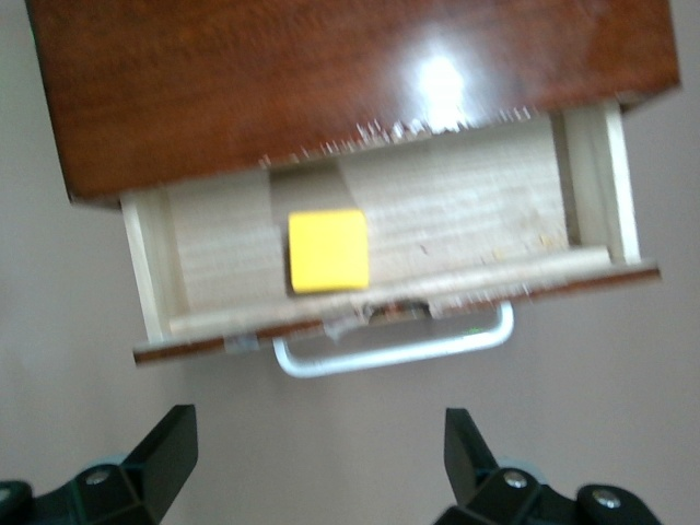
[request] What distance separates the spot at (510,72) from the camera? Tell me briefly.
[reply] Roughly 22.8 centimeters.
[request] The spot at (158,101) is how far from the camera? Tell me briefly.
[reply] Looks like 23.2 centimeters.
[request] When you look at this photo, can you tell me which of the two, the spot at (594,269) or the spot at (216,440), is positioned farther away from the camera that took it? Tell me briefly.
[reply] That would be the spot at (216,440).
[request] Do you think the spot at (109,217) or the spot at (403,216) is closer to the camera? Tell me briefly.
[reply] Looks like the spot at (403,216).
[request] Straight-line distance, the spot at (216,440) to the spot at (403,216)? Tell me briefly.
[reply] Close to 31.5 centimeters.
[request] Tell me the distance from the viewpoint to the spot at (68,260). Tell me briefly.
[reply] Looks like 44.3 centimeters.
[request] In three-dimensional space, how far apart are the spot at (68,260) and the spot at (158,101)? Tell me briefly.
[reply] It comes to 29.8 centimeters.
